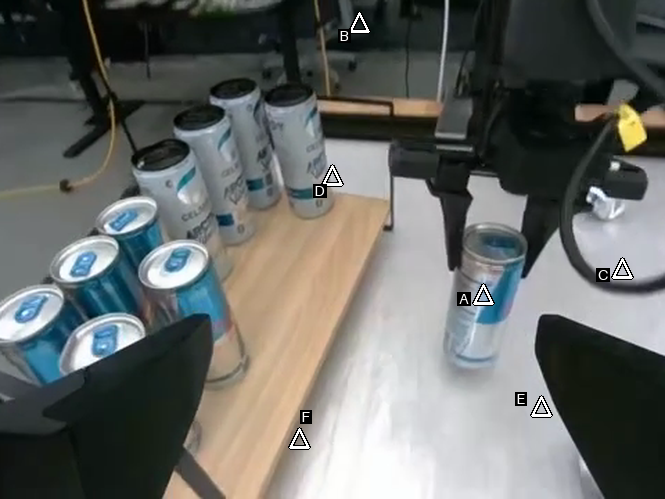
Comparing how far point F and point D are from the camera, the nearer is point F.
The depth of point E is 16 in.
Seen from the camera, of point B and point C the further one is point B.
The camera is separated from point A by 14 in.
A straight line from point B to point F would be 136 in long.
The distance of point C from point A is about 10 in.
